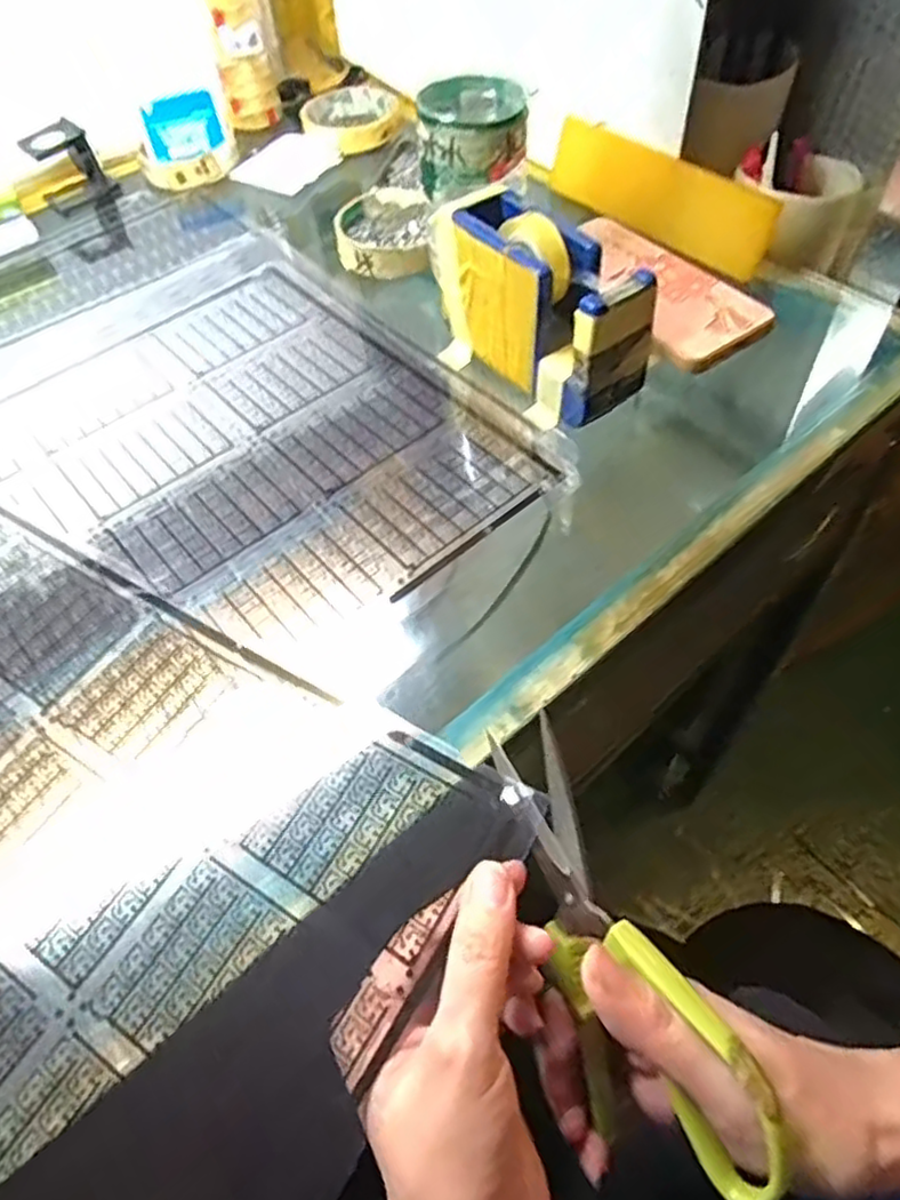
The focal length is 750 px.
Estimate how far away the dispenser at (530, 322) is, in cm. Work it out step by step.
Edge pixels: (539, 209), (539, 427)
True size ≈ 12.2 cm
Size in the image = 427 − 209 = 218 px
Distance = focal length × true size / size in the image = 750 × 12.2 / 218 = 42.0 cm
